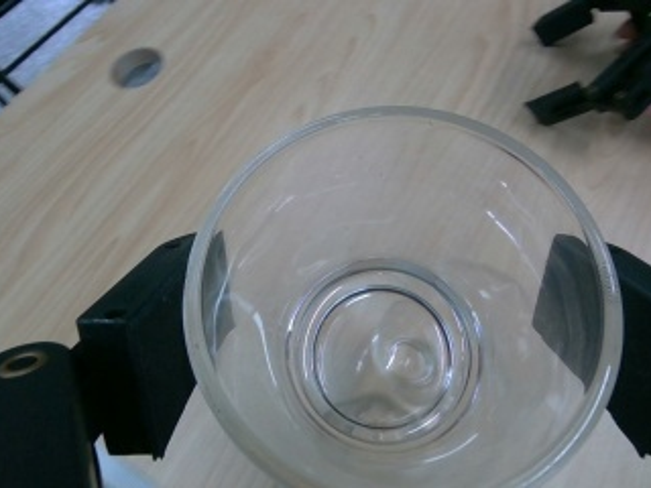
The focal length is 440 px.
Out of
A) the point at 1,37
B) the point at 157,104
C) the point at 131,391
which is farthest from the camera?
the point at 1,37

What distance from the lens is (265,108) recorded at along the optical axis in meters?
0.366

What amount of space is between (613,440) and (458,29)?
0.327 m

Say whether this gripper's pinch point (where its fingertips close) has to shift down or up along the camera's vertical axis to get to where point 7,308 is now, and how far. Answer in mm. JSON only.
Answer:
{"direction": "down", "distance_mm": 38}

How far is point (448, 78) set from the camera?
1.160 feet

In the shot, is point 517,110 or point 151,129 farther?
point 151,129

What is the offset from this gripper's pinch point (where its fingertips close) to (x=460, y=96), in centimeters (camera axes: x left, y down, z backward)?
(-9.3, -12.4, -23.1)

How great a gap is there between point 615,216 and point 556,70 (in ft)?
0.437

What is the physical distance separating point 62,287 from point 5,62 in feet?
5.337

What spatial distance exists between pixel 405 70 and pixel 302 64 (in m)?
0.089

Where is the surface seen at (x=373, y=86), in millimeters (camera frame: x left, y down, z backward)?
(-40, -129, -361)

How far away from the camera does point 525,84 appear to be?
13.42 inches

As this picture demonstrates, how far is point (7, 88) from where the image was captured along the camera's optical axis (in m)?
1.364

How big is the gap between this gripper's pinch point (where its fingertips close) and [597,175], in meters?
0.263

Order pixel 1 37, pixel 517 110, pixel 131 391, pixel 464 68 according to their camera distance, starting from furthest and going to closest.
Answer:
pixel 1 37 > pixel 464 68 > pixel 517 110 > pixel 131 391

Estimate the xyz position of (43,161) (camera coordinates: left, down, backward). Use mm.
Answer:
(235, -69, -377)

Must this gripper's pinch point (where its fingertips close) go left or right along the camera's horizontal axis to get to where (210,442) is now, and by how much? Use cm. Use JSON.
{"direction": "left", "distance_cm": 8.3}

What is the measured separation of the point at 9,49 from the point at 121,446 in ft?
6.360

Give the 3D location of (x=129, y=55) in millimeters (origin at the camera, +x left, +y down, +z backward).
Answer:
(182, -175, -415)

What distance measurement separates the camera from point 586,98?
0.920 feet

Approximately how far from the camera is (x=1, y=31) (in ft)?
5.222

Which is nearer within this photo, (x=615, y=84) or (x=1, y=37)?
(x=615, y=84)

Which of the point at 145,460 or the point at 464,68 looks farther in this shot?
the point at 464,68

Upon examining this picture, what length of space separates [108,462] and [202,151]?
0.741 ft

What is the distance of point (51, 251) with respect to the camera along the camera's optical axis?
0.338 metres

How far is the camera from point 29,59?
4.945ft

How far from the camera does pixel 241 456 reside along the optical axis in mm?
261
